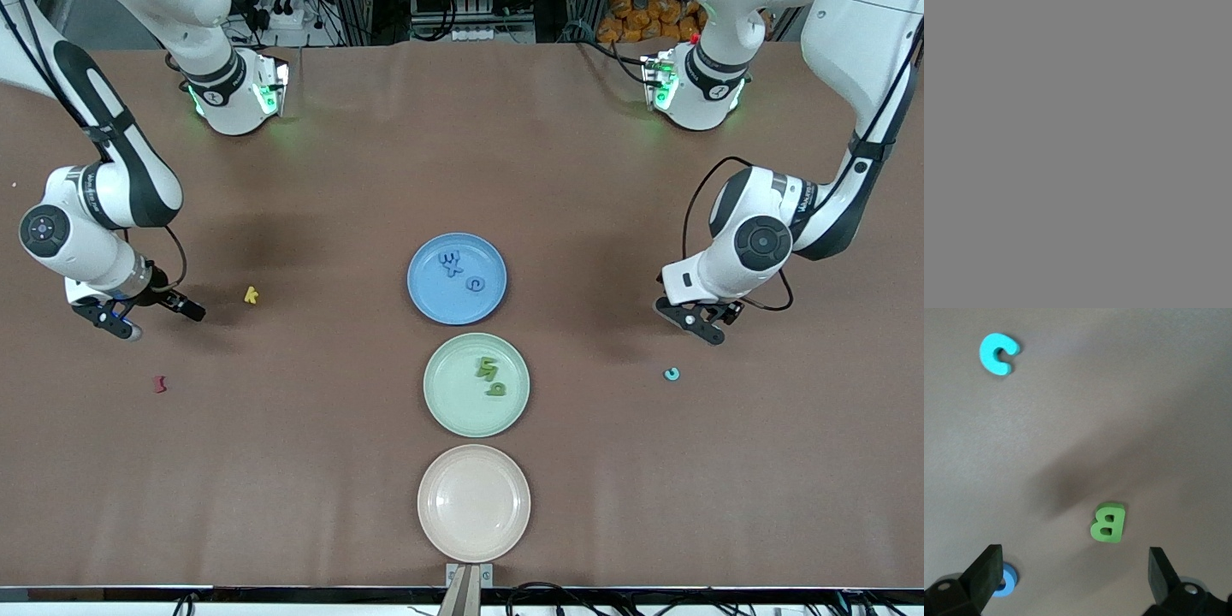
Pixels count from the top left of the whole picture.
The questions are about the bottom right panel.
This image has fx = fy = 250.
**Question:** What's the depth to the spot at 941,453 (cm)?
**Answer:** ~19.3cm.

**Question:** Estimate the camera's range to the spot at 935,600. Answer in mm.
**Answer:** ~103mm.

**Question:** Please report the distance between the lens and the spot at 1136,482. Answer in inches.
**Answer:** ~7.5in.

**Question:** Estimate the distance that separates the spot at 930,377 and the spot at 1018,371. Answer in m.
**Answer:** ~0.062m.

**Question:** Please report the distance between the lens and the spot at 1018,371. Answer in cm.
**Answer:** ~17.2cm.

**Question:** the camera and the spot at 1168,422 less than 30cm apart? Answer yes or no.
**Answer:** Yes.

